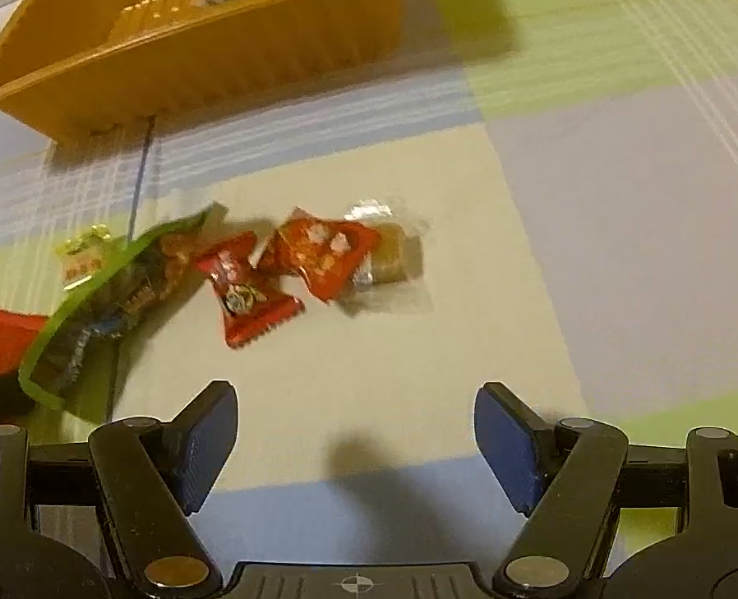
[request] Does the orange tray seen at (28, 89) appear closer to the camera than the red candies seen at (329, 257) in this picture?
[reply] No.
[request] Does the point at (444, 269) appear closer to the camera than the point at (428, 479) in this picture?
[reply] No.
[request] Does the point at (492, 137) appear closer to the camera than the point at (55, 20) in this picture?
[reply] Yes.
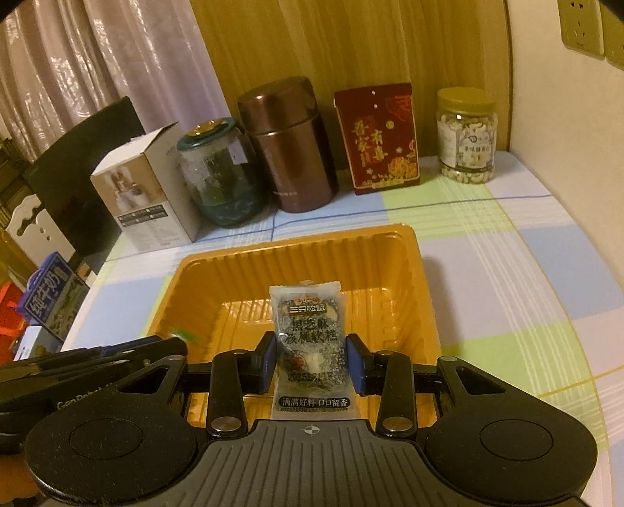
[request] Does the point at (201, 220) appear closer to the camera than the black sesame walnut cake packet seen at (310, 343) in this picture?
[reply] No.
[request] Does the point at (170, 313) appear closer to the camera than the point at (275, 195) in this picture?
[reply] Yes.
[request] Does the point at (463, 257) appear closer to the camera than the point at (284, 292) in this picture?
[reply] No.
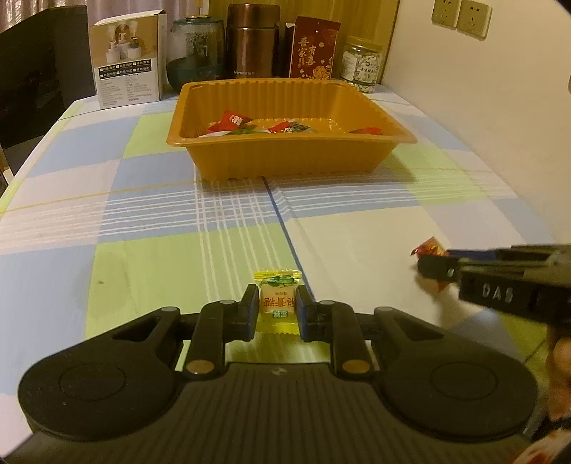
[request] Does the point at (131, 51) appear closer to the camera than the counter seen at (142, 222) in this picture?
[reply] No.
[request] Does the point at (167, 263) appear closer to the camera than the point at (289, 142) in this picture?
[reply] Yes.
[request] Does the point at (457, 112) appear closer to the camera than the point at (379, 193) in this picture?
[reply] No.
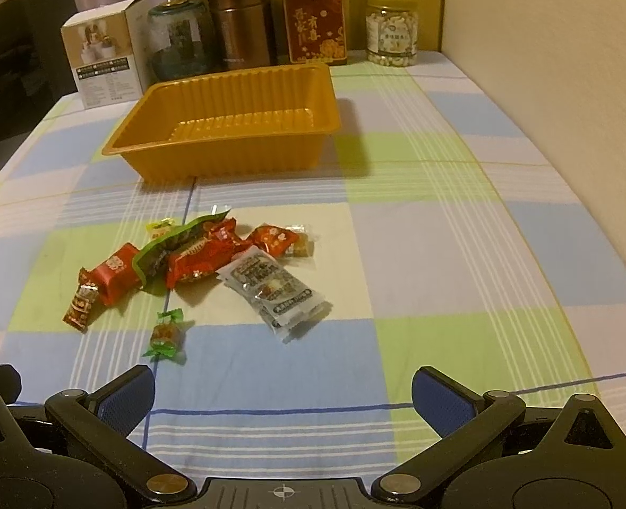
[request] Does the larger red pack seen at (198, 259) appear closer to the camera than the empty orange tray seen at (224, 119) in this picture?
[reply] Yes.
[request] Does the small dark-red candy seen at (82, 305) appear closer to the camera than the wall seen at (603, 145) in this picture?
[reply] Yes.
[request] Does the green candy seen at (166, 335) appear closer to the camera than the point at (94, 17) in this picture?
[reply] Yes.
